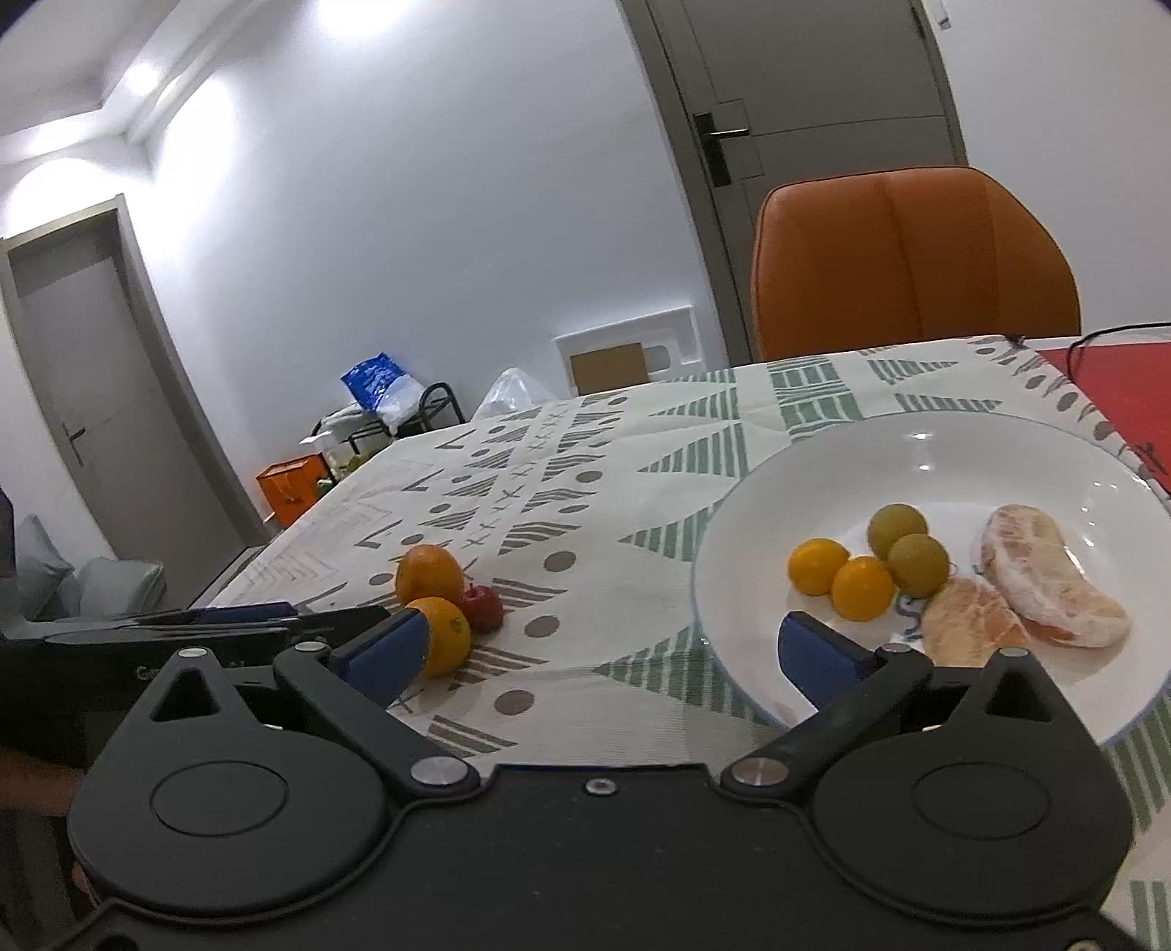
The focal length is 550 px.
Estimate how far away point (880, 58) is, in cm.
106.8
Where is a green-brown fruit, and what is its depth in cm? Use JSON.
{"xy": [892, 523], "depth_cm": 20.9}
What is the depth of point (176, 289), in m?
2.03
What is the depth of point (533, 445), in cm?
47.5
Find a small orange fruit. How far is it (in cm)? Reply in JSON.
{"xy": [863, 586], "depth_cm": 19.0}
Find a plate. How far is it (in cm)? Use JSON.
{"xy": [957, 467], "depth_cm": 23.2}
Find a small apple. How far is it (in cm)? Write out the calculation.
Position in the image: (481, 606)
Edge pixels: (471, 585), (494, 631)
Size in the image = √((494 - 471)² + (631 - 585)²) = 51 px
Actual size ≈ 2.7 cm
Depth = focal length · actual size / size in the image = 550 · 2.7 / 51 = 29.1 cm
